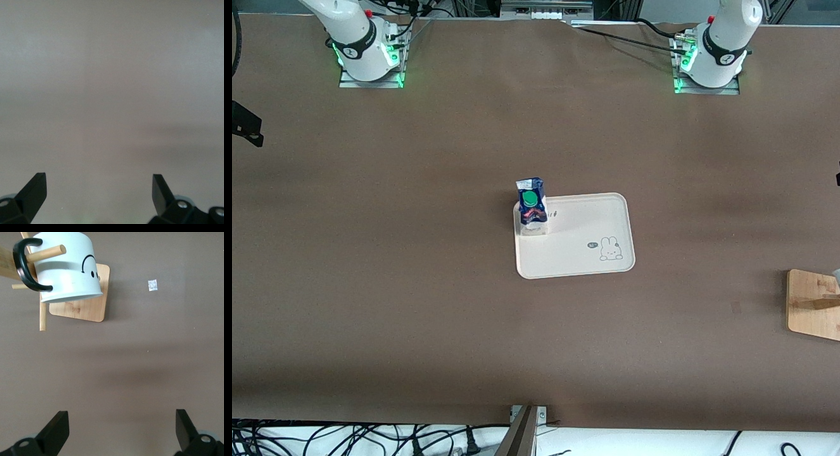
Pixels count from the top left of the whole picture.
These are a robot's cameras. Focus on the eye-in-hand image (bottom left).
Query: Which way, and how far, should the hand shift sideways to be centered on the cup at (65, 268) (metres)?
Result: left: 0.082m
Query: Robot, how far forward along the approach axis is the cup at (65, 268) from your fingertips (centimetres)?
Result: 9.0cm
